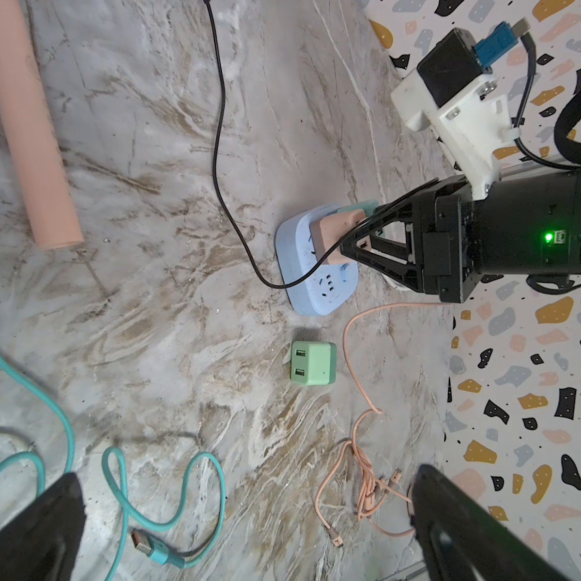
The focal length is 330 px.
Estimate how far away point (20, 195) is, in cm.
18.7
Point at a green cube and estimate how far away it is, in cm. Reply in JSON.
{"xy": [312, 364], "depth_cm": 32.2}
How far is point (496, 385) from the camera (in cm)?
65.3
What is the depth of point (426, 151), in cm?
59.0
